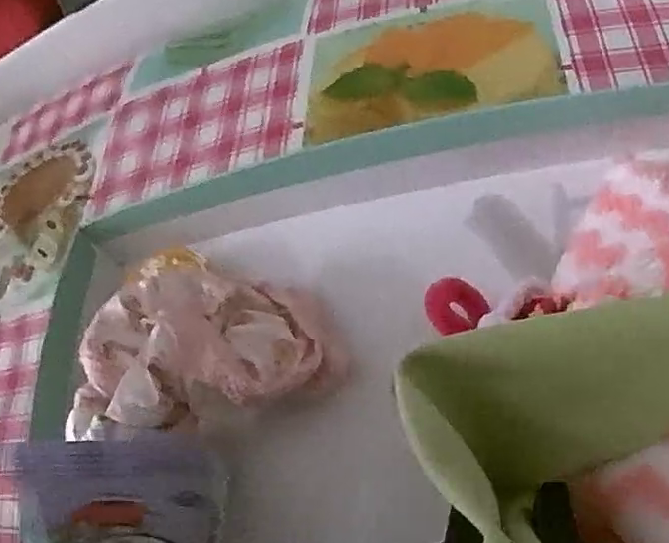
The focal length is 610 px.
measured depth of the light green cloth at (567, 385)	11 centimetres.
sensor-to-packet at (121, 521) distance	15 centimetres.
the spot at (406, 174) depth estimate	22 centimetres.
estimated depth of the spot at (87, 235)	25 centimetres.
